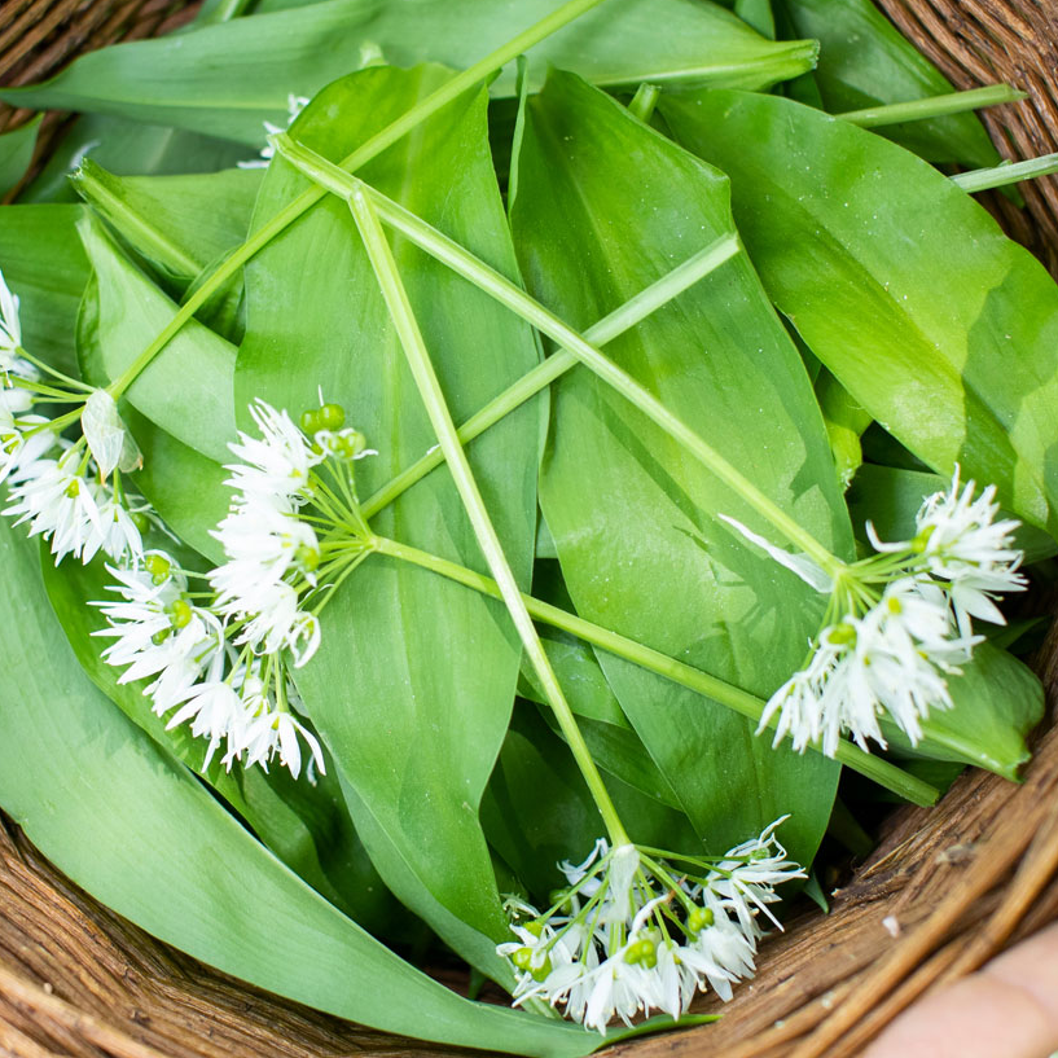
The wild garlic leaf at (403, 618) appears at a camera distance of thirty-two centimetres.
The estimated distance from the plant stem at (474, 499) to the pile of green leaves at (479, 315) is four centimetres.
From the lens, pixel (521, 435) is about thirty-two centimetres away.
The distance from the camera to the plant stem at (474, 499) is thirty-one centimetres.
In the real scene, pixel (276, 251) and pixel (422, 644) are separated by eight centimetres, point to point.
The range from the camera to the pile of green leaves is thirty-three centimetres.
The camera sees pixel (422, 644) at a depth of thirty-two centimetres.
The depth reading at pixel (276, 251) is thirty-three centimetres.
